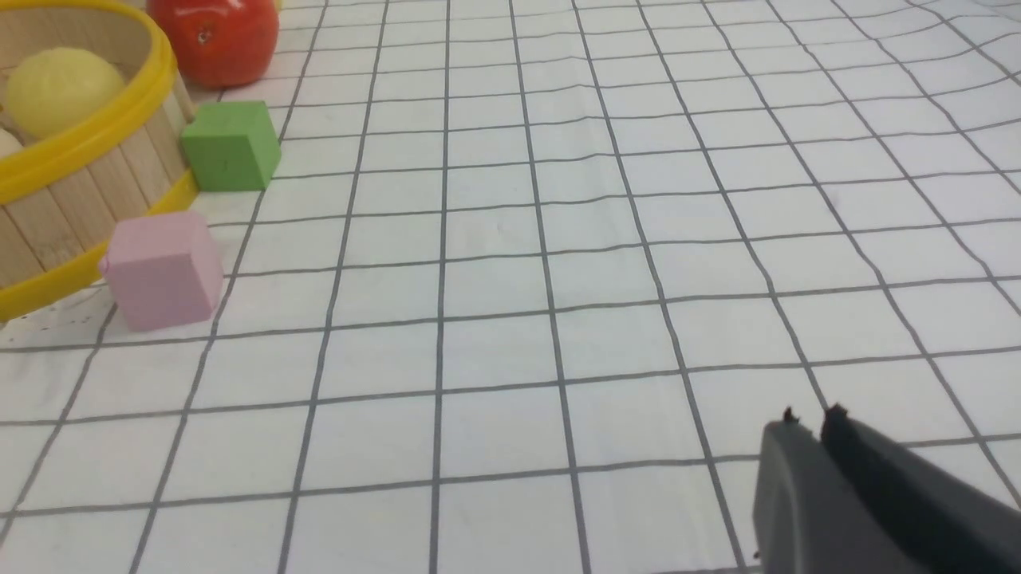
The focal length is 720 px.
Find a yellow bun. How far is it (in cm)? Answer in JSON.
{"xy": [60, 87], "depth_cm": 36.2}
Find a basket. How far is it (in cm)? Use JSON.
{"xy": [71, 192], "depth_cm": 31.4}
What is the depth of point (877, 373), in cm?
27.8
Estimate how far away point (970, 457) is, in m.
0.249
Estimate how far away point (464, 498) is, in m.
0.246
